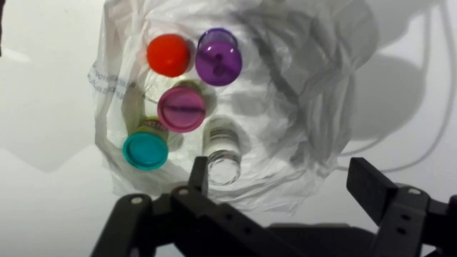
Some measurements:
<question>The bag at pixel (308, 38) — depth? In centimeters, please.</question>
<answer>26.6 cm</answer>
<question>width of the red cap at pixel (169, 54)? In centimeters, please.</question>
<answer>4.3 cm</answer>
